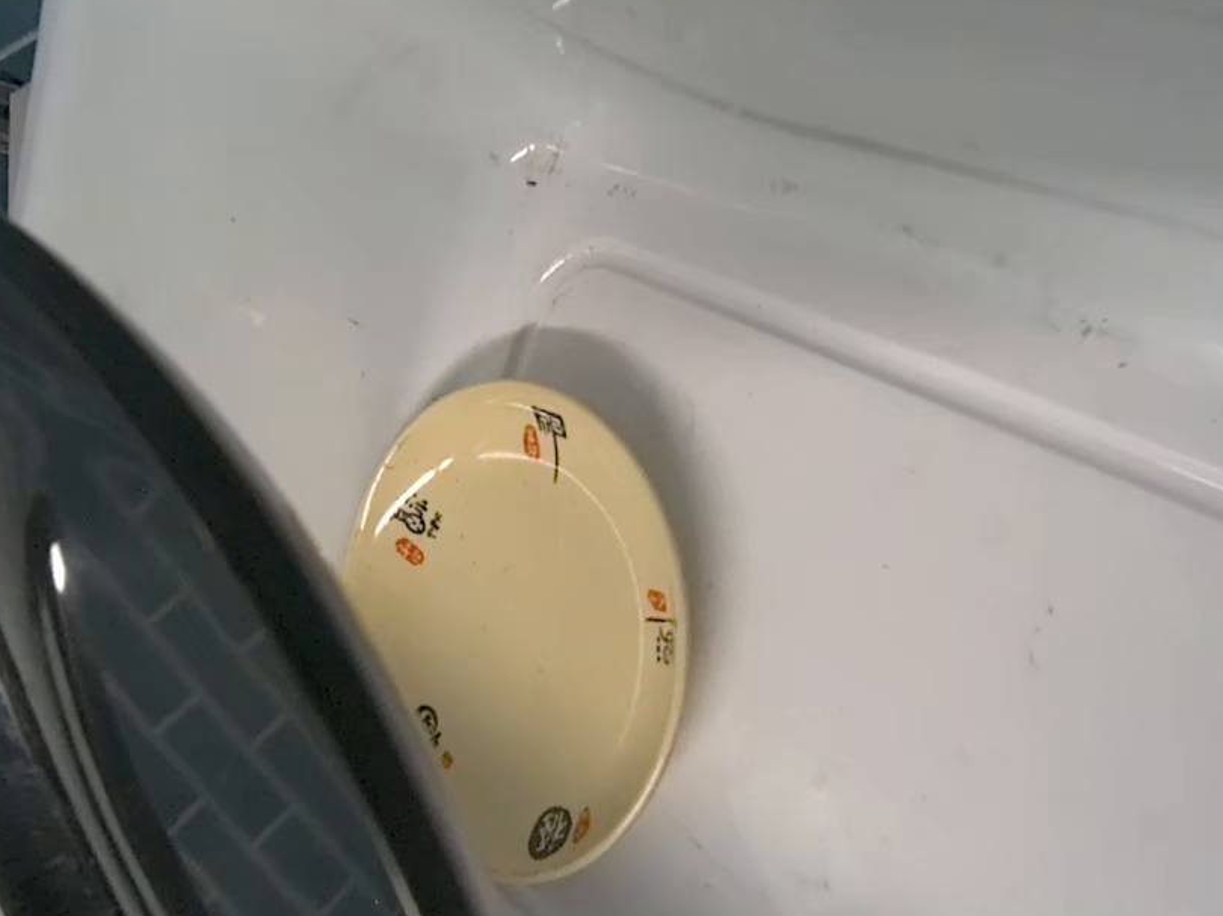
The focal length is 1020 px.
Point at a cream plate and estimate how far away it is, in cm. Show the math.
Location: (511, 565)
Opposite edges: (433, 406), (634, 815)
Span in the image = sqrt((634 - 433)**2 + (815 - 406)**2) = 456 px
Physical span ~ 14.2 cm
Depth = focal length * physical span / span in the image = 1020 * 14.2 / 456 = 31.8 cm
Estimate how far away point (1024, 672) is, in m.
0.24
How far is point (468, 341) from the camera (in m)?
0.34
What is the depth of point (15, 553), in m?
0.15
